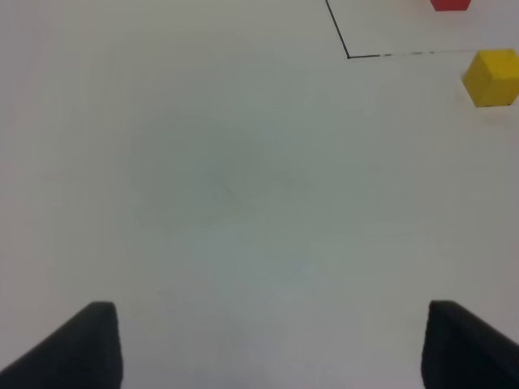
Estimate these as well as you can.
fingertips to the yellow cube	42.4 centimetres.
